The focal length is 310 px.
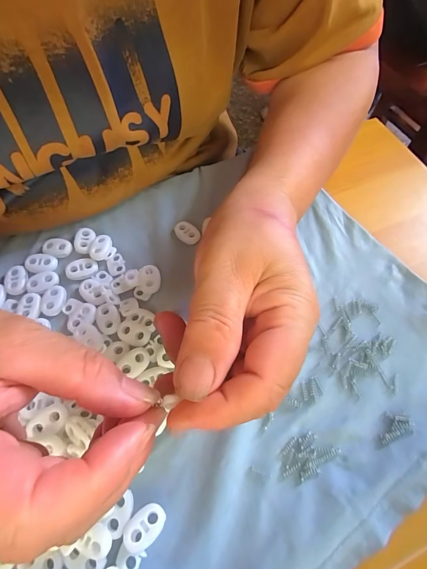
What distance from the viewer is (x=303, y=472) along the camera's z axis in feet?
0.579

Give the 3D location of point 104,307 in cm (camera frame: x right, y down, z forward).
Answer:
(-7.5, 1.6, 21.6)

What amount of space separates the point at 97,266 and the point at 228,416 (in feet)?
0.531

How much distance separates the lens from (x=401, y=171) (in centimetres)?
31.0

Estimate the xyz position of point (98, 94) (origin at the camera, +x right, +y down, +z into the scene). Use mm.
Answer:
(-65, -108, 179)

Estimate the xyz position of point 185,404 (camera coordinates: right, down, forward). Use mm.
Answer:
(-11, 45, 119)

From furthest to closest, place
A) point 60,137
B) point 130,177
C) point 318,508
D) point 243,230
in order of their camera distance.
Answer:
1. point 130,177
2. point 60,137
3. point 318,508
4. point 243,230

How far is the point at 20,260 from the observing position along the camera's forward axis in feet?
0.781

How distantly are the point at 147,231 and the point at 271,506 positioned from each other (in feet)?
0.659

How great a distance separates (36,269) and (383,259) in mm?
261

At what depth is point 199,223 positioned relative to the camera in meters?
0.252

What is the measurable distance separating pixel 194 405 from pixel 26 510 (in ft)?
0.186

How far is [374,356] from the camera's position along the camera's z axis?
20.7 centimetres

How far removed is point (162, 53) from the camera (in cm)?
19.2

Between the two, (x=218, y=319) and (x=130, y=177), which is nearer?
(x=218, y=319)

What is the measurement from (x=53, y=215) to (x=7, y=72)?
91 millimetres

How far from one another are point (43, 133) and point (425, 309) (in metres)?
0.272

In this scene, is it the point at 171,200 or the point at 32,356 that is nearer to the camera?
the point at 32,356

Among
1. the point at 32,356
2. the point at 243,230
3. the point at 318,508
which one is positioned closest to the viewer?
the point at 32,356

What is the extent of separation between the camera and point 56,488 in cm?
8.3

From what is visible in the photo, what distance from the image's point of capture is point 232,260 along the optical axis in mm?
137

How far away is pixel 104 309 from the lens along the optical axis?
0.216m
